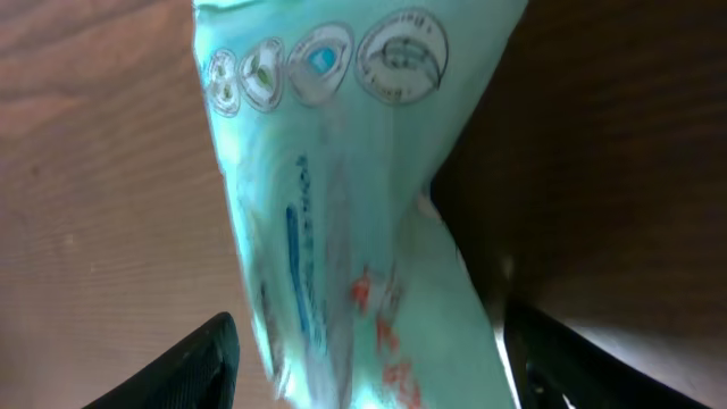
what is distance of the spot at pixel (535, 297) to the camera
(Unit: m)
About 0.093 metres.
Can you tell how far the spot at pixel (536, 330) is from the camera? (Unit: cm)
Somewhere near 7.7 centimetres.
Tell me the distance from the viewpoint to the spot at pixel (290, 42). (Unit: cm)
7.1 centimetres or so.
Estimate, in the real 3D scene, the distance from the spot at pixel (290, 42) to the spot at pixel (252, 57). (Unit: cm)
Close to 0.9 centimetres.
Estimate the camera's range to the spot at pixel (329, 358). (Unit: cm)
7.7 centimetres or so.
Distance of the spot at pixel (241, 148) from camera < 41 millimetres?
no
